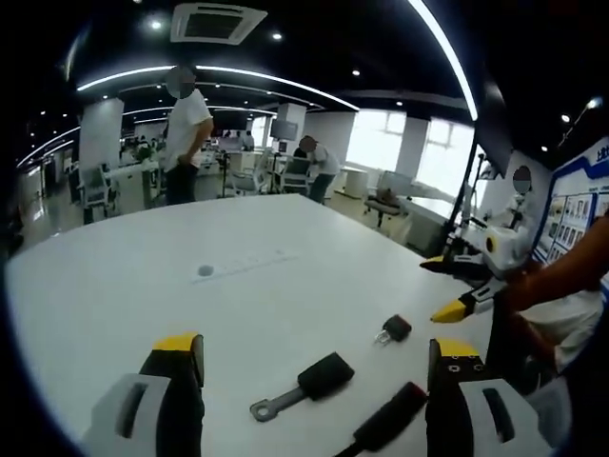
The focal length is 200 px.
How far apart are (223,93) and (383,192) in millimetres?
5285

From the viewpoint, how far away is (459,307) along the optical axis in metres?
0.218

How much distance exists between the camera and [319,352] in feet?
0.977

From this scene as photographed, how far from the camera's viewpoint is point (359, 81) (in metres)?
3.326

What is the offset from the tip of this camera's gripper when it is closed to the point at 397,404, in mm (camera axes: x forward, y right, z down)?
(75, 111, 159)

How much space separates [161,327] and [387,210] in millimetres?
2688

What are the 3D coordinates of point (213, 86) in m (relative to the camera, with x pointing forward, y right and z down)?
(3.521, -2.580, -4.089)

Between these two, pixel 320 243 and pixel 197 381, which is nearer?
pixel 197 381

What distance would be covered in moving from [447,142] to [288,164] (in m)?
3.468

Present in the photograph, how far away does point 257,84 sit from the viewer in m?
3.776

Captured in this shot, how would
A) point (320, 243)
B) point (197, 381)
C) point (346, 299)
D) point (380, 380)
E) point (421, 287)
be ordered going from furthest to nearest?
point (320, 243) > point (421, 287) > point (346, 299) > point (380, 380) > point (197, 381)

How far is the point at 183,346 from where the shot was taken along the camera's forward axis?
0.076 metres

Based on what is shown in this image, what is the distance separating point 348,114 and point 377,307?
6141 mm

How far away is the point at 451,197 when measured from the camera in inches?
134.28

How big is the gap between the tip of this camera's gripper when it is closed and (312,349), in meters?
0.220

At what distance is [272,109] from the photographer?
5.394 metres

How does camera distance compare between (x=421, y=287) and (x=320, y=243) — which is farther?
(x=320, y=243)

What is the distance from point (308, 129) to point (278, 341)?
724.9 cm

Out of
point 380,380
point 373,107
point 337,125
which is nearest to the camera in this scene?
point 380,380

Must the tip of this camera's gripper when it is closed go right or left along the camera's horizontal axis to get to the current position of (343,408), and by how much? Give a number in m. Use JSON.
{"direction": "right", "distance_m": 0.040}

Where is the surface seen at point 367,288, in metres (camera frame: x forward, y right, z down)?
(0.481, 0.136, 0.110)

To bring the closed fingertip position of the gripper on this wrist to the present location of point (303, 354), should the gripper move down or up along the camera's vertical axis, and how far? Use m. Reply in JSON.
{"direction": "down", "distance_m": 0.120}

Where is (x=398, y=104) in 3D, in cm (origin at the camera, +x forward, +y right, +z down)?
(375.1, 209.4, -344.2)

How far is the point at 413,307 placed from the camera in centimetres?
43.4

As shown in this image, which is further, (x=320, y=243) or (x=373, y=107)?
(x=373, y=107)

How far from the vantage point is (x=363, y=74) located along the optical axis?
9.656 feet

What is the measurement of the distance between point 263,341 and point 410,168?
4853 millimetres
